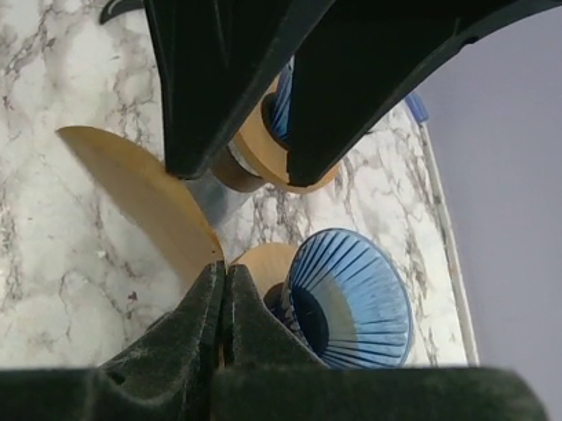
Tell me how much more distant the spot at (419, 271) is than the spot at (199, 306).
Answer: Depth difference is 650mm.
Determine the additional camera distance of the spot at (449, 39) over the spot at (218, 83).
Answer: By about 37mm.
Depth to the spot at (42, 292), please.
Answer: Around 409mm.
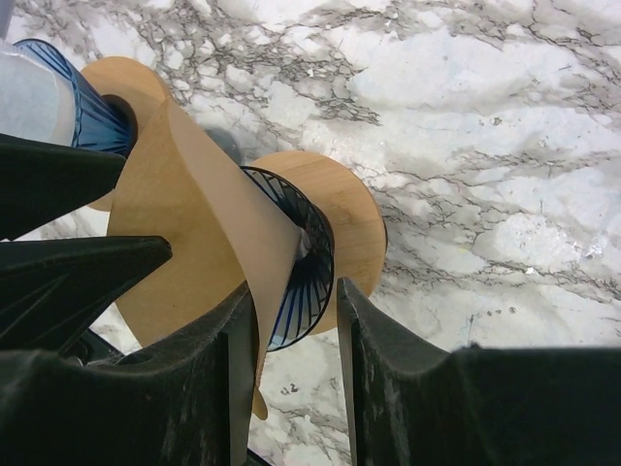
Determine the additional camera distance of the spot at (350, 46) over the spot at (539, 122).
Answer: By about 51mm.
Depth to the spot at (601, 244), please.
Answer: Around 311mm.
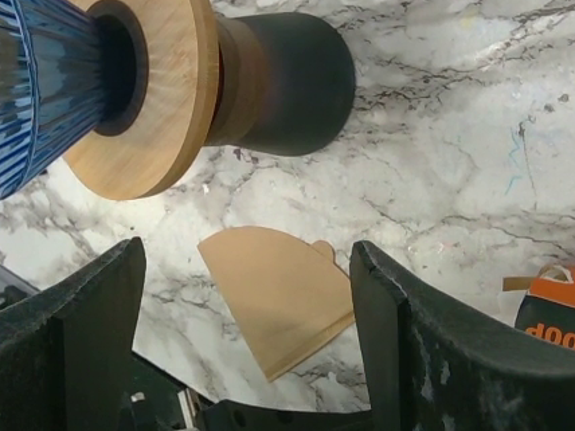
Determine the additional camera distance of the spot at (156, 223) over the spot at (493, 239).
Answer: By about 178mm.
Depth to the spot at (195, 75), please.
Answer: Around 196mm.
